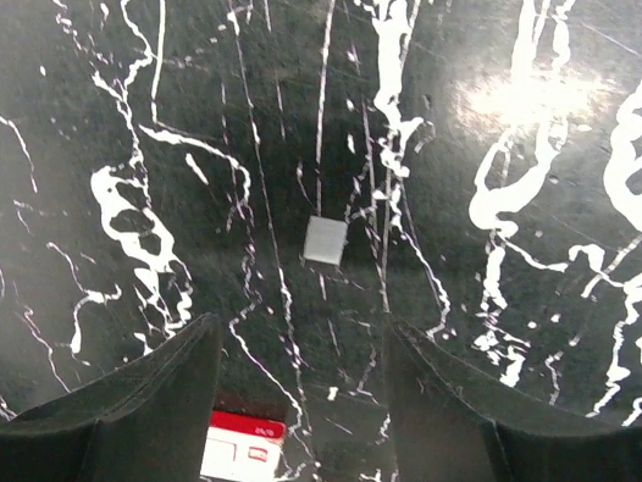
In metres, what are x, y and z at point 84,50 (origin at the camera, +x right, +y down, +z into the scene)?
(-0.071, -0.057, 0.143)

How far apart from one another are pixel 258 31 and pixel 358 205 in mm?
61

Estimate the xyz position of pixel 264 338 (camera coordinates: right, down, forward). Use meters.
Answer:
(-0.024, 0.041, 0.197)

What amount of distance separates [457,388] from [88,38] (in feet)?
0.456

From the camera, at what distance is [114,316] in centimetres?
19.9

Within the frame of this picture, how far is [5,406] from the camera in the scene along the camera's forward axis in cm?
24.1

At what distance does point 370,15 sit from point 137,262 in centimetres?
12.1

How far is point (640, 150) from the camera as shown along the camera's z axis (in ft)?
0.470

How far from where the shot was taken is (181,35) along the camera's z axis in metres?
0.139

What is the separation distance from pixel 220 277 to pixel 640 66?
0.483 feet

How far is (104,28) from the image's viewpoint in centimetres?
14.0

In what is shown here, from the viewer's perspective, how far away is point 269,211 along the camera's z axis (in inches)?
6.53

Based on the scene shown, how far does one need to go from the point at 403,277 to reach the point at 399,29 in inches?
3.25

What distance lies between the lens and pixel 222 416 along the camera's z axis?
22.2 centimetres

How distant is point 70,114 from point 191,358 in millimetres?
96

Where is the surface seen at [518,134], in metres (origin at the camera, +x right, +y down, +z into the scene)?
(0.058, -0.031, 0.144)

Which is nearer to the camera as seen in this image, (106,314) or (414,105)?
(414,105)

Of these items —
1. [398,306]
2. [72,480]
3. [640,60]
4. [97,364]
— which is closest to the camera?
[72,480]

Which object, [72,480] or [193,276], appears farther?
[193,276]

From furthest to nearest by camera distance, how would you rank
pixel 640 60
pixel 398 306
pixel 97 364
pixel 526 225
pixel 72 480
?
1. pixel 97 364
2. pixel 398 306
3. pixel 526 225
4. pixel 640 60
5. pixel 72 480

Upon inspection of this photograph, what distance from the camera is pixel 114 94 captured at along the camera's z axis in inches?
5.88

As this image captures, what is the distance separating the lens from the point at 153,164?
0.161 m

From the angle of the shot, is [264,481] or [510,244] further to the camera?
[264,481]
